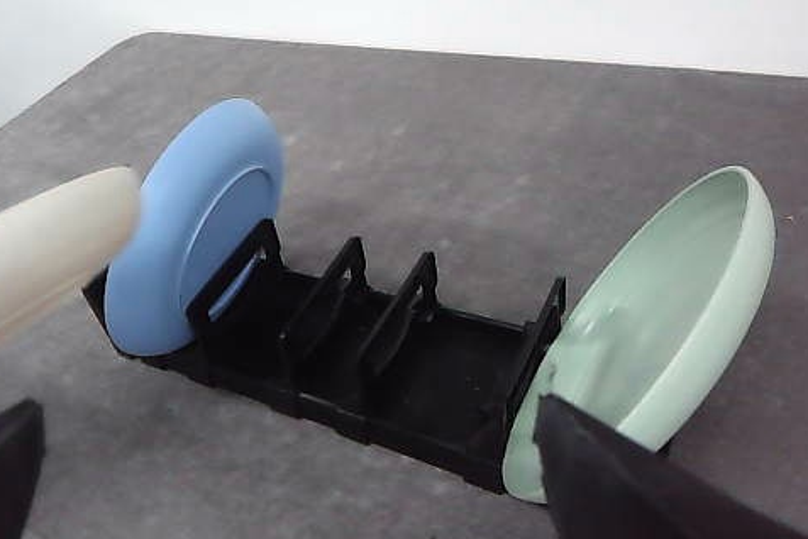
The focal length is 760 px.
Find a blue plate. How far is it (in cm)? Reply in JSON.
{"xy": [214, 182], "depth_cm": 49.1}
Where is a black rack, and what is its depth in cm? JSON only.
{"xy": [417, 377], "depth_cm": 52.2}
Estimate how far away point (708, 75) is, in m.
0.71
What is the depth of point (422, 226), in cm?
65.2
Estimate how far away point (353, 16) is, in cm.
91.0
